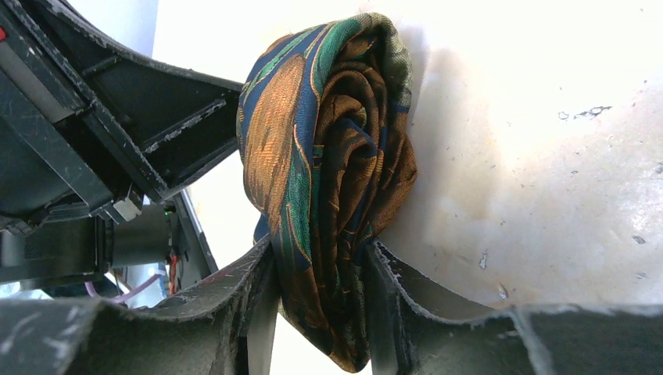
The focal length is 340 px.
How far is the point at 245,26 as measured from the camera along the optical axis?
0.802 feet

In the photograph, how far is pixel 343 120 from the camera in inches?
4.37

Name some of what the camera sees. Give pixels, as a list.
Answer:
- tie (329, 141)

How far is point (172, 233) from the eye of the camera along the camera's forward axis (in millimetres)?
347

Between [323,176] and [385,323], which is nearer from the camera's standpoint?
[385,323]

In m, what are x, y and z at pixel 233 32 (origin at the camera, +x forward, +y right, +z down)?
(0.261, -0.076, -0.122)

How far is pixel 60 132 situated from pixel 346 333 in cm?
13.0

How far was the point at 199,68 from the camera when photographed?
0.320 meters

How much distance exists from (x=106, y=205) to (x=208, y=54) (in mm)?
212

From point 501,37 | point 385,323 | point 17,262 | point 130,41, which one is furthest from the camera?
point 130,41

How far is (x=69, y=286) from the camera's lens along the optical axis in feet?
1.027

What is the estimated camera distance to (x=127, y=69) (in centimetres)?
14.5

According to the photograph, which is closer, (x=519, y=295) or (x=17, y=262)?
(x=519, y=295)

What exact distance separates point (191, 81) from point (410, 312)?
146 millimetres

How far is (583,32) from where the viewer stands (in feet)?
0.290

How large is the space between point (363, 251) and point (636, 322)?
3.75 inches

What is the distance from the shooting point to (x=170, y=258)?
0.350 m

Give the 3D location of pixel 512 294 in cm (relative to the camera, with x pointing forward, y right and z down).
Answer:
(10.3, 5.6, 3.2)
